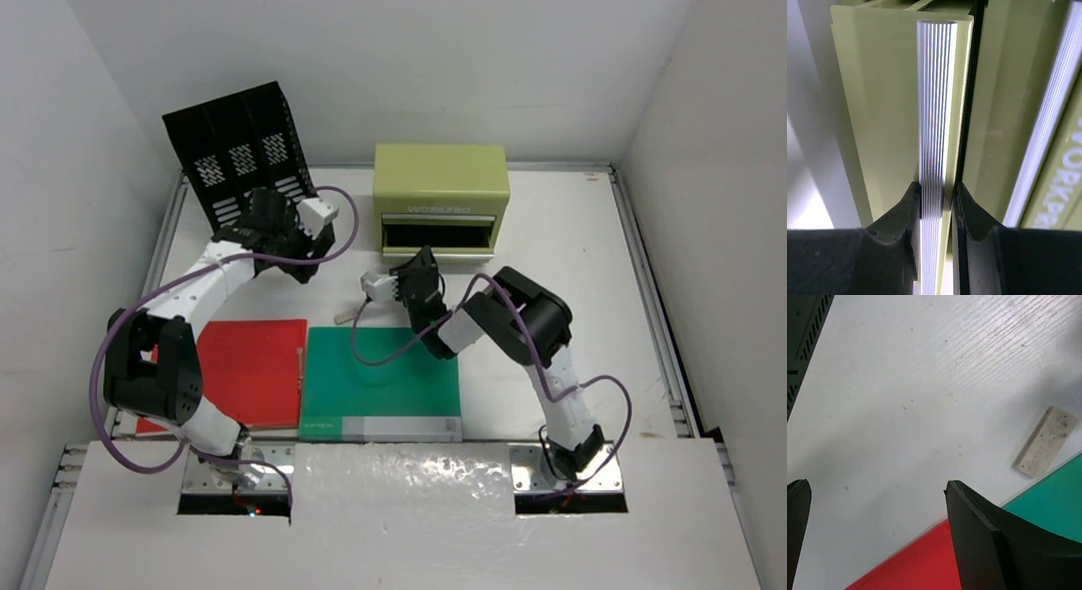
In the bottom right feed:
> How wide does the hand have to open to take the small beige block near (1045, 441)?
0.9 inches
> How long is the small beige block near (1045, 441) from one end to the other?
2.2 inches
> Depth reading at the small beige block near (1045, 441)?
9.4 inches
